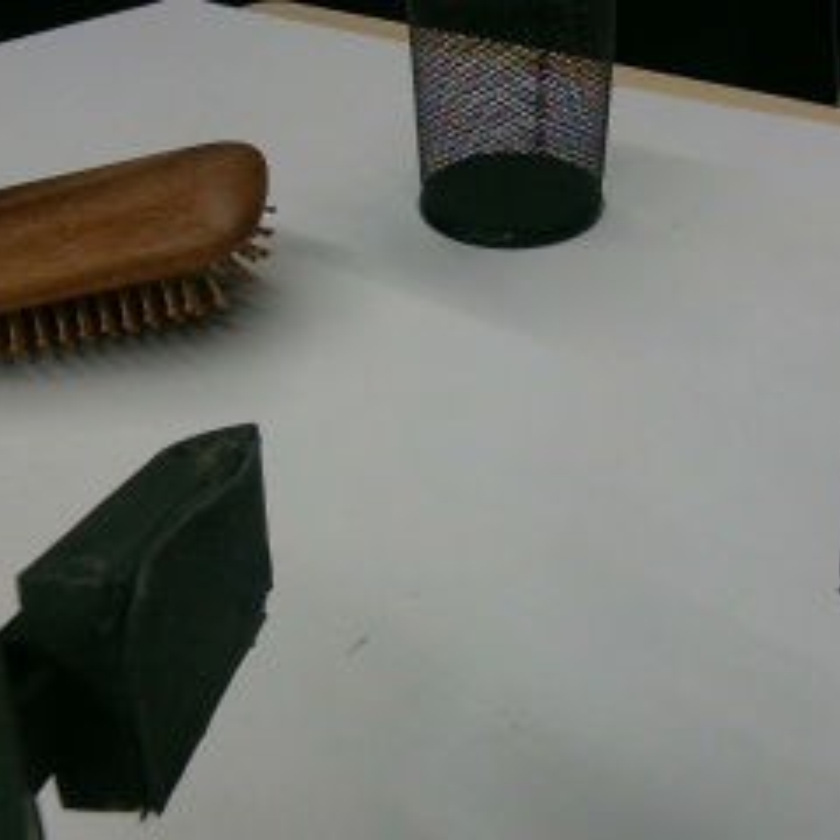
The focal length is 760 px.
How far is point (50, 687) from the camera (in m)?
0.06
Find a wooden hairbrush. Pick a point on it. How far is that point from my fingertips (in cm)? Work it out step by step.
Where the fingertips would meet: pixel (549, 463), depth: about 11.2 cm
Wooden hairbrush: pixel (78, 257), depth: about 23.9 cm
Forward = object depth - fingertip depth = 23.9 - 11.2 = 12.7 cm
Right of the fingertips: about -13.8 cm
Down from the fingertips: about -5.7 cm
Straight-line distance = sqrt(forward^2 + right^2 + down^2) = sqrt(12.7^2 + (-13.8)^2 + (-5.7)^2) = 19.6 cm
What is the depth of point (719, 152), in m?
0.39
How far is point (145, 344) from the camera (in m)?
0.27
